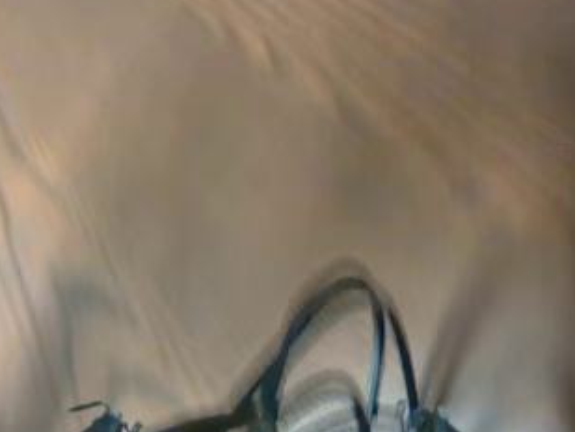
camera to the spot at pixel [436, 34] longer than camera to the spot at pixel [531, 166]?

yes

I want to know how far the spot at pixel [421, 131] is from the camera. [inches] Roughly is fine. Write numbers in words.

thirteen inches

depth of the spot at pixel [415, 164]
[inches] Roughly is fine. Write numbers in words.

twelve inches

